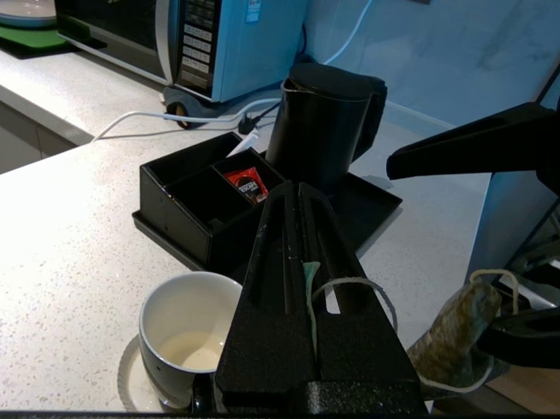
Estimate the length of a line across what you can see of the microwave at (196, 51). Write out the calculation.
Actual span ≈ 49.2 cm
Edges: (87, 51), (296, 51)
Span in pixels = 296 − 87 = 209 px
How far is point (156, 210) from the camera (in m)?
0.45
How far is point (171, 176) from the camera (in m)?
0.47
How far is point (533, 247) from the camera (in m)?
1.62
